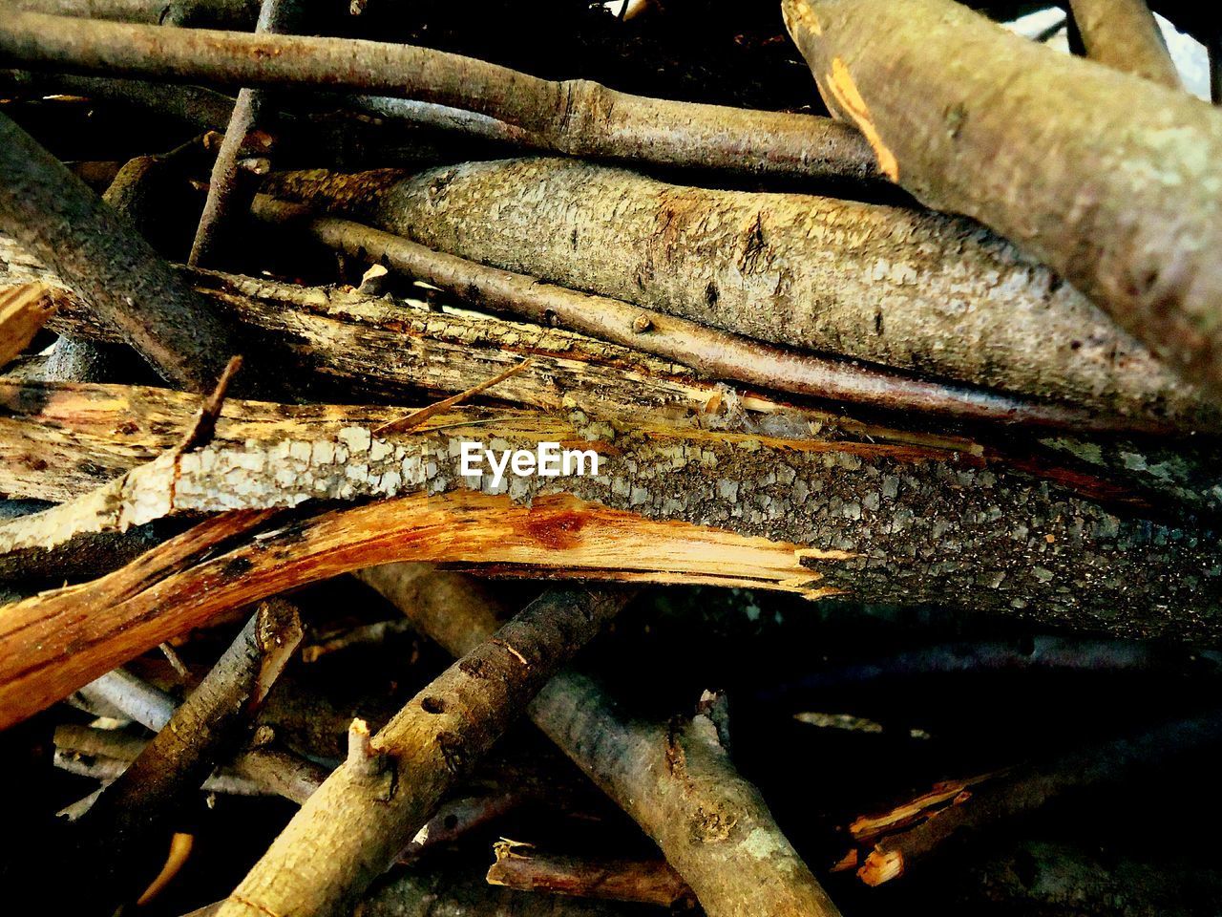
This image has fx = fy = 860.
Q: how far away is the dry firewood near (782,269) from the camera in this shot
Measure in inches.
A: about 13.9 inches
